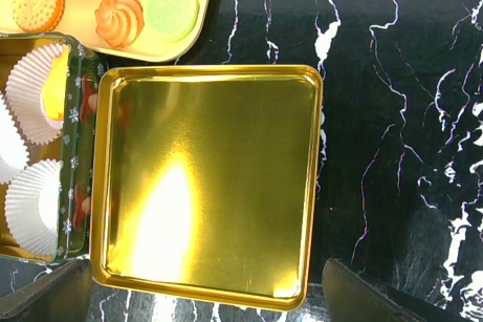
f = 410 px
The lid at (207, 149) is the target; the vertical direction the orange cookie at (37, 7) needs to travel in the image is down.
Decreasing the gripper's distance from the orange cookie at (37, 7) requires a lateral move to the left.
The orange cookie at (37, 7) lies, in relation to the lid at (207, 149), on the left side of it in the image.
